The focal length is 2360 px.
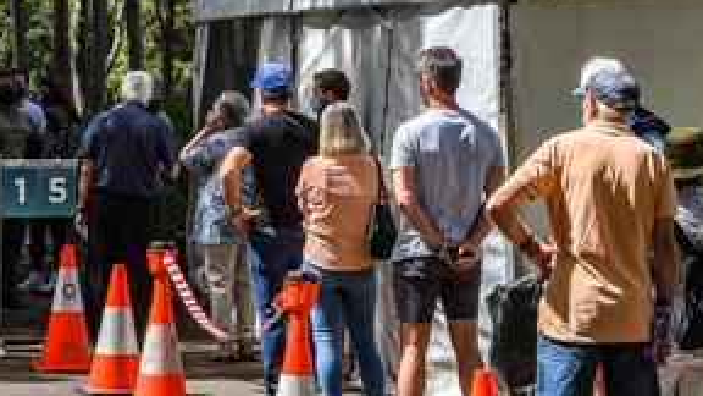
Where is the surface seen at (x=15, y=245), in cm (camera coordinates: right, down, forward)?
(-287, 41, 2033)

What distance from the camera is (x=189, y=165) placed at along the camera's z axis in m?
15.5

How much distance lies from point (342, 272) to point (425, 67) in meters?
1.17

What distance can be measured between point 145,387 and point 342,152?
6.60 ft

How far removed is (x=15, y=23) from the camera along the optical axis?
46638mm

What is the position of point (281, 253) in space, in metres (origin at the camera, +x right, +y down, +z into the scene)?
(-0.37, 0.30, 12.74)

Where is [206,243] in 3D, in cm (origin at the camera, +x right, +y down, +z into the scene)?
(-96, 30, 1571)

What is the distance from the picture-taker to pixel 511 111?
13185 millimetres

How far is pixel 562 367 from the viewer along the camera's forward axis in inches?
342

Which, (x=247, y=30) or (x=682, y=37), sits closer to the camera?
(x=682, y=37)

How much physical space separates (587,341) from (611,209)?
0.50 metres

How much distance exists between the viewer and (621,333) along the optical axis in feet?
28.5

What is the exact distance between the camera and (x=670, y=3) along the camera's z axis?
14.0 m

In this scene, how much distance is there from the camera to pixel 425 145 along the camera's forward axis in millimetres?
11165

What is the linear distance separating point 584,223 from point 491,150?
2627 mm

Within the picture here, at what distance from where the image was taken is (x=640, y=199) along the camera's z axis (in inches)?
346

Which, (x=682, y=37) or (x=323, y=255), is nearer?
(x=323, y=255)

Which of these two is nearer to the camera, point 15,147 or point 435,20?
point 435,20

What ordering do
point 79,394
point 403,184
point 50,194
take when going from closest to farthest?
point 403,184 → point 79,394 → point 50,194

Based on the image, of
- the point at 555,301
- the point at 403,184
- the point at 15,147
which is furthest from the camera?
the point at 15,147

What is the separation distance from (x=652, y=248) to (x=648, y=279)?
0.18m

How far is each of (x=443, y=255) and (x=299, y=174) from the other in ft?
5.83

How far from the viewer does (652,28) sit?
548 inches
